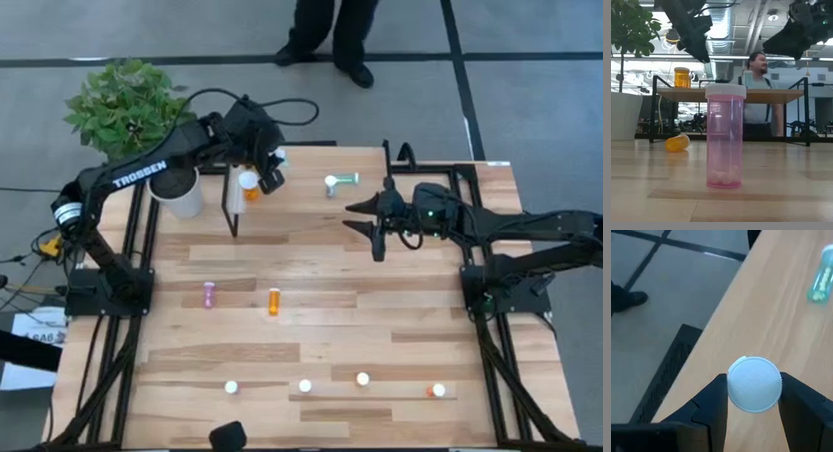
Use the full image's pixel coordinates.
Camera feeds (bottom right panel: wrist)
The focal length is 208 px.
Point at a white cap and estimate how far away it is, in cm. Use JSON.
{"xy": [754, 383], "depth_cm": 9.6}
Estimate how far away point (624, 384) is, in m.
1.347
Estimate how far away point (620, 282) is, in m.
1.719
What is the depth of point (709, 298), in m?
1.466
